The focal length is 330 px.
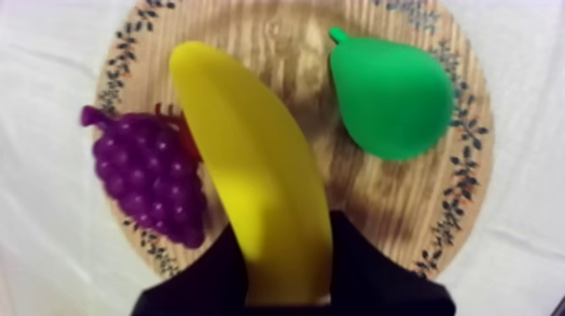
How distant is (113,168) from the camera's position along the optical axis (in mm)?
208

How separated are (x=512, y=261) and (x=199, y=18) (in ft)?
1.108

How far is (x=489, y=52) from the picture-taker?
0.652ft

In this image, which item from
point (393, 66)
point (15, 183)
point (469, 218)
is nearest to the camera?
point (393, 66)

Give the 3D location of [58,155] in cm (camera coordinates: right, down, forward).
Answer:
(-23.7, -0.5, 28.5)

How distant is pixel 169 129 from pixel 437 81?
0.180 metres

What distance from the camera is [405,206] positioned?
0.235 m

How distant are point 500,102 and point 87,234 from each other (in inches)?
16.36

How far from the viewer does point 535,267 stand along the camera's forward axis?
22.9cm

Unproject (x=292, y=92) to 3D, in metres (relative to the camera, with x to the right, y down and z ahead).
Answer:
(0.007, -0.049, 0.230)

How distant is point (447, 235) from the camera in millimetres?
227

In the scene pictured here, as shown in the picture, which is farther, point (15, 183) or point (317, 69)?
point (15, 183)

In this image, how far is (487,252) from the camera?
235mm

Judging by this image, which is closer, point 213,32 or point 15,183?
point 213,32

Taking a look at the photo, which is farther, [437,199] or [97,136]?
[97,136]

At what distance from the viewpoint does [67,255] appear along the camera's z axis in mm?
321

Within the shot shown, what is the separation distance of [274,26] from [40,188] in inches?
12.50

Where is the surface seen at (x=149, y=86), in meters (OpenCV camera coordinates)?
(-0.107, -0.060, 0.242)

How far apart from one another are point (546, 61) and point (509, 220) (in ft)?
0.452

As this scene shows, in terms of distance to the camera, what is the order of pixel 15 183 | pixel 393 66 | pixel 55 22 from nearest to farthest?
pixel 393 66, pixel 55 22, pixel 15 183

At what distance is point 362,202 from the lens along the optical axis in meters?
0.243

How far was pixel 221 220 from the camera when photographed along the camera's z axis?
0.267m

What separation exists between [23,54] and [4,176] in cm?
16.6
